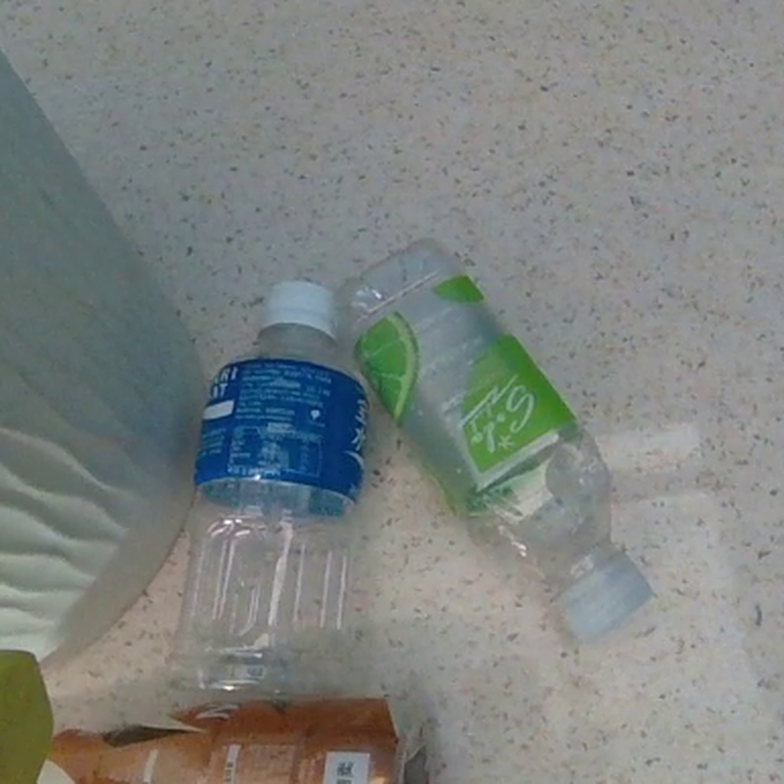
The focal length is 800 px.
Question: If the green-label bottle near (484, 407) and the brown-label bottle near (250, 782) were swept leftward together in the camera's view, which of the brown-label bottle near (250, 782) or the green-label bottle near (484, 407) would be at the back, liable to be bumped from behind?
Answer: the green-label bottle

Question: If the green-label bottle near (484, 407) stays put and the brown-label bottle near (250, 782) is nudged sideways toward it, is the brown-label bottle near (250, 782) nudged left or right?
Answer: right

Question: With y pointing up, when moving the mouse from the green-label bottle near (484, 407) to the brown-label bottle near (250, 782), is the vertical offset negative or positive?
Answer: negative

